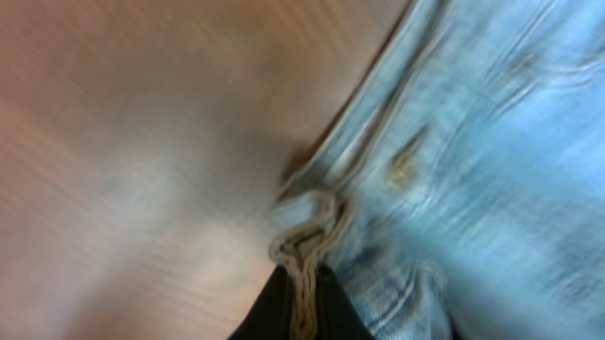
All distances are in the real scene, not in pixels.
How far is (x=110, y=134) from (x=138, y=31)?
57mm

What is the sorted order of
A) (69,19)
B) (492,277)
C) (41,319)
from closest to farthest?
(69,19) → (492,277) → (41,319)

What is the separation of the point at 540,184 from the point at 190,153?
0.633ft

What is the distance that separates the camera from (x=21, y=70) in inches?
6.09

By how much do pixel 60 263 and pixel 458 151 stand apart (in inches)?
9.70

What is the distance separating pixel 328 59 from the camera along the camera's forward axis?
0.157 metres

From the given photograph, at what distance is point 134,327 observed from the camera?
0.689ft

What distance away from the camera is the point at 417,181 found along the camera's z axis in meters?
0.161

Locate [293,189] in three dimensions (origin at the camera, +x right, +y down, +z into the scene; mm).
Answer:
(-6, 10, 175)

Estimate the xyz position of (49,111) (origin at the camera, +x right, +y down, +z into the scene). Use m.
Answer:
(-0.135, -0.032, 0.162)

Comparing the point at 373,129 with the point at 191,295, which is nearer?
the point at 373,129

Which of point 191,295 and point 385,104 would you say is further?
point 191,295

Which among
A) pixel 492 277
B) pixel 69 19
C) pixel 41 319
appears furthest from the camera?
pixel 41 319

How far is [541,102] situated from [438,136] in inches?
2.12

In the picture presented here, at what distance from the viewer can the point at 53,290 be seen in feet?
0.652

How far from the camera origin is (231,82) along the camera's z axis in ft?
0.523

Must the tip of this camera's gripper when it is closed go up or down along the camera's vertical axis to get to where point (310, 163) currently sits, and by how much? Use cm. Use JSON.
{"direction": "up", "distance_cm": 3.8}

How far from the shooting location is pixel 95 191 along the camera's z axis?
0.177m

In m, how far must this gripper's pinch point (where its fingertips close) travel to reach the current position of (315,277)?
0.014

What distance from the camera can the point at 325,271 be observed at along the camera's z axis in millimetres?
86

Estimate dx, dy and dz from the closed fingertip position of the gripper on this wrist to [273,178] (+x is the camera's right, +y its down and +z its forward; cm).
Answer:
(-1.6, -2.9, 8.2)

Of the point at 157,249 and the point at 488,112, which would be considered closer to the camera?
the point at 488,112

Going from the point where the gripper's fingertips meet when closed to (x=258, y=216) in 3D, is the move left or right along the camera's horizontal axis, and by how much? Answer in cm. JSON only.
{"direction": "left", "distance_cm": 2.6}

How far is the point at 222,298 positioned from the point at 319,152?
0.120 m

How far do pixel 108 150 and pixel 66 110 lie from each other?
0.029 meters

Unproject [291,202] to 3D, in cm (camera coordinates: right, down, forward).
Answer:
(-0.7, 1.8, 17.7)

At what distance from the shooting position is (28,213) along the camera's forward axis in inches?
7.09
